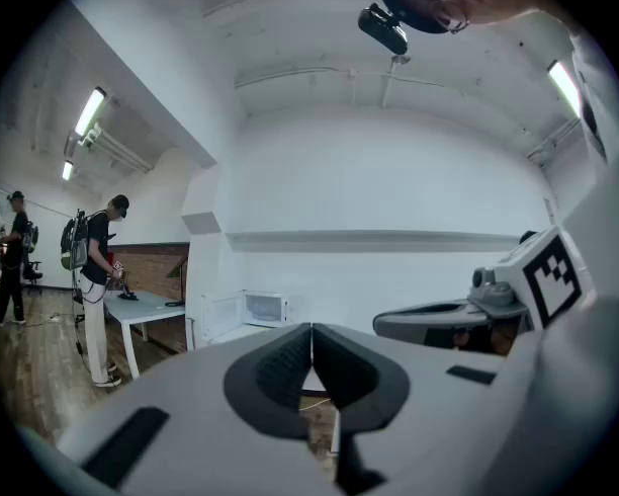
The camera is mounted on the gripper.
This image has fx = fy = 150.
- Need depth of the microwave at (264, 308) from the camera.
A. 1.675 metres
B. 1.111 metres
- B
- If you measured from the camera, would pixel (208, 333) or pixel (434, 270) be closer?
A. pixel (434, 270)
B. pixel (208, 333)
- B
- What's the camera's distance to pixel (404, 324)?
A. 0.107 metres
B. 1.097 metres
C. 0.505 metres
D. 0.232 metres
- A
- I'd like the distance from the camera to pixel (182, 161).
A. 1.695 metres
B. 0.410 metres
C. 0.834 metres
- A
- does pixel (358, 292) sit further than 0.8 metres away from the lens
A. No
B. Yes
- B
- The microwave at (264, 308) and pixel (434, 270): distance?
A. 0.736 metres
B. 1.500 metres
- B
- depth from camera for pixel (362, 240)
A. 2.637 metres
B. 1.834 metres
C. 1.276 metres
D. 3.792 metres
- C
